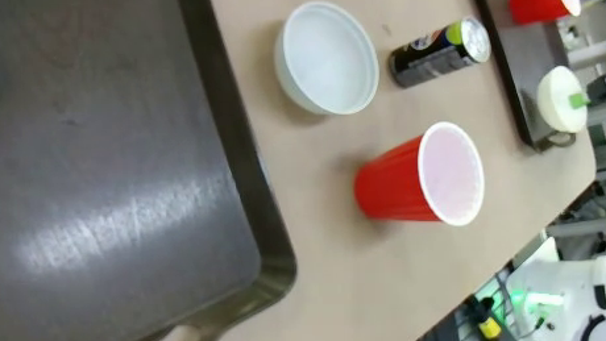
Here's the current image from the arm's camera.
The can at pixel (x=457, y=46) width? Approx. 4.7 cm.
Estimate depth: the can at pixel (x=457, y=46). Approx. 48.0 cm.
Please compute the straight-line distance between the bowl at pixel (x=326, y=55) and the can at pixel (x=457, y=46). Approx. 13.7 cm.
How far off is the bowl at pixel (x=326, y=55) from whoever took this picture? Approx. 47.7 cm.
